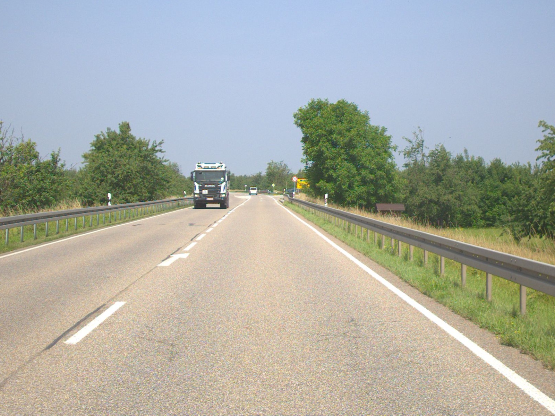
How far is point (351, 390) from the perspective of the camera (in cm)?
896

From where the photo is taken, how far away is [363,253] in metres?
27.2

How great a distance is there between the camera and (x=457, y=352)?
36.3 ft

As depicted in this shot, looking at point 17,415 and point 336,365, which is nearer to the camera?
point 17,415

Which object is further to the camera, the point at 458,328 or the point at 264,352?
the point at 458,328

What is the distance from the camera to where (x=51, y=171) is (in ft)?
207

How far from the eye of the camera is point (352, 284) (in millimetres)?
18944

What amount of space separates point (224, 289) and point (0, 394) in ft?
29.6

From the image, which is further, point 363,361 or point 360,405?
point 363,361

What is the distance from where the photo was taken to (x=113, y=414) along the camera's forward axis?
797 centimetres

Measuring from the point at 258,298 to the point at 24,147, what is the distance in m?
38.9

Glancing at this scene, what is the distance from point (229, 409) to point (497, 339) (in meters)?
4.75

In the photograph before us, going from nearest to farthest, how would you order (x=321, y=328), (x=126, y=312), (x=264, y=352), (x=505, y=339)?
(x=264, y=352) → (x=505, y=339) → (x=321, y=328) → (x=126, y=312)

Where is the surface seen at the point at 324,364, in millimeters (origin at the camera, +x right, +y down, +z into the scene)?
(408, 1344, 10260)

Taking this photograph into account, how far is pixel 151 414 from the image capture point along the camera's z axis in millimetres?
8020

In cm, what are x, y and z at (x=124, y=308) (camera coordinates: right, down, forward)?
(-190, 123, 1471)

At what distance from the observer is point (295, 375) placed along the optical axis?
952cm

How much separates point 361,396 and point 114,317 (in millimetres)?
5591

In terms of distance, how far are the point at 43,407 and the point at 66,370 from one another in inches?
63.8

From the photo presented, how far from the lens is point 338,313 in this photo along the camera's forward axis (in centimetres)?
1439

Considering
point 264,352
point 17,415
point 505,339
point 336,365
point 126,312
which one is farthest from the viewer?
point 126,312

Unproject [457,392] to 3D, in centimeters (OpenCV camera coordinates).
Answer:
(134, 137, 888)

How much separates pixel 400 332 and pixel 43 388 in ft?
15.4
